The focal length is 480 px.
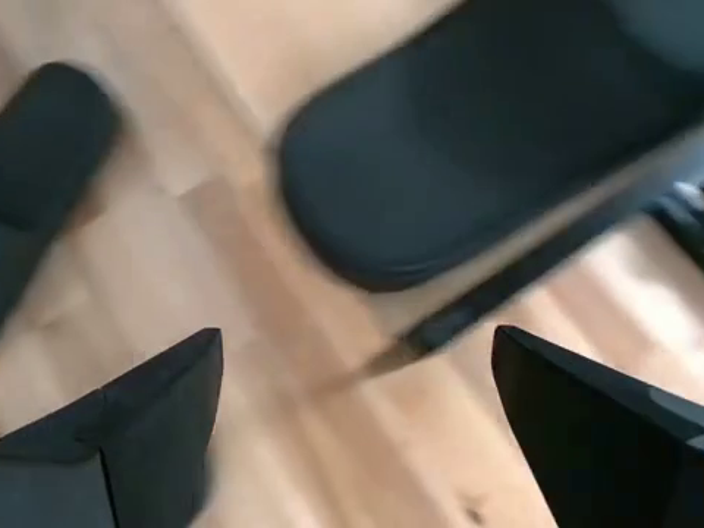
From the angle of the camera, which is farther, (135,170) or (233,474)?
(135,170)

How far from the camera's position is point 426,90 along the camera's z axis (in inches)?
13.51

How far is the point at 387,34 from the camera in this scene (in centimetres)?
38.7

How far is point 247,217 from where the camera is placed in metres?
0.337

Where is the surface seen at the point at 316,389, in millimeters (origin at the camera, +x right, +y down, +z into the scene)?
(-24, 81, 309)

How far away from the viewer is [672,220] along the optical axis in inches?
13.83

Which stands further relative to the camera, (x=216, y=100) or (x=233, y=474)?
(x=216, y=100)

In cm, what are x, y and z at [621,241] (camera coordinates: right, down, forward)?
(19.0, -1.6, 35.2)

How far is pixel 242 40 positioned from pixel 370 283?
0.736ft

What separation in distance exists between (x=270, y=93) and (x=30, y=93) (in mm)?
170

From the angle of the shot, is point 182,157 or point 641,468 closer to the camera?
point 641,468

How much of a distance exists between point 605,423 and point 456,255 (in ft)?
0.796

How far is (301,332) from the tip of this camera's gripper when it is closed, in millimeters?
214

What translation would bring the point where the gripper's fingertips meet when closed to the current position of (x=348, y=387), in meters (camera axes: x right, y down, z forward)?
(-0.006, 0.062, 0.201)

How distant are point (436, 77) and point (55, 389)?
1.101ft

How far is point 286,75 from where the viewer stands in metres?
0.371

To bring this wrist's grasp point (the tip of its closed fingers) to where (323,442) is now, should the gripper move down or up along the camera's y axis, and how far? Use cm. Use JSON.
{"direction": "down", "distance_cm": 9.4}

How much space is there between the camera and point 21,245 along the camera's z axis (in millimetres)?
283

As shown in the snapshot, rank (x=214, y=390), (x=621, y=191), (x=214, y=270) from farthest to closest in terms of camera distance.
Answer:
1. (x=214, y=270)
2. (x=621, y=191)
3. (x=214, y=390)

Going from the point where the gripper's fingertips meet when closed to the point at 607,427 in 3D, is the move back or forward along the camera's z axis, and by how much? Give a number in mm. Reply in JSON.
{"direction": "back", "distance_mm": 36}

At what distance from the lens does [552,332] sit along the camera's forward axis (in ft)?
1.085

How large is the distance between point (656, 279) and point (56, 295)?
1.361 feet

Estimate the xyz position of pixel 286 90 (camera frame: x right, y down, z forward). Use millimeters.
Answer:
(-51, -134, 367)

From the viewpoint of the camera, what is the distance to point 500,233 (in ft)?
1.040

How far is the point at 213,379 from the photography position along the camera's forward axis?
0.098 m

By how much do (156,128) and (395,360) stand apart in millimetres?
244

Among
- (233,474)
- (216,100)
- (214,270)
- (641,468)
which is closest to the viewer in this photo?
(641,468)
